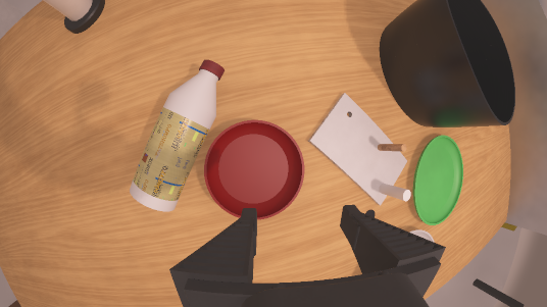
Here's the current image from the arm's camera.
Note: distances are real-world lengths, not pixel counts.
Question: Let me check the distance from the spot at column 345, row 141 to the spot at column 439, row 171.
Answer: Roughly 0.24 m.

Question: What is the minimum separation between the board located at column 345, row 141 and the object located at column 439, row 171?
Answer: Roughly 0.02 m.

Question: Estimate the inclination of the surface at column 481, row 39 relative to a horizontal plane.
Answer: Roughly 89°.

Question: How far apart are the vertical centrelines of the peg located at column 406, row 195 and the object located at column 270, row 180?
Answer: Roughly 0.21 m.

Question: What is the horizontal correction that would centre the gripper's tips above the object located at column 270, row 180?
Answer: Roughly 0.02 m.

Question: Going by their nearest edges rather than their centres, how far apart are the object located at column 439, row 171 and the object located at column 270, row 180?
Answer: Roughly 0.21 m.

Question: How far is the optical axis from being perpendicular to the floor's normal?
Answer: Roughly 80°.

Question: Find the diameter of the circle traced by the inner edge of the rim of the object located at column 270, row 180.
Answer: Roughly 0.12 m.

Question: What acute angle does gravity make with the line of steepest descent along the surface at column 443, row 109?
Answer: Roughly 1°.

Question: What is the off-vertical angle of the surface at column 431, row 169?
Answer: Roughly 90°.

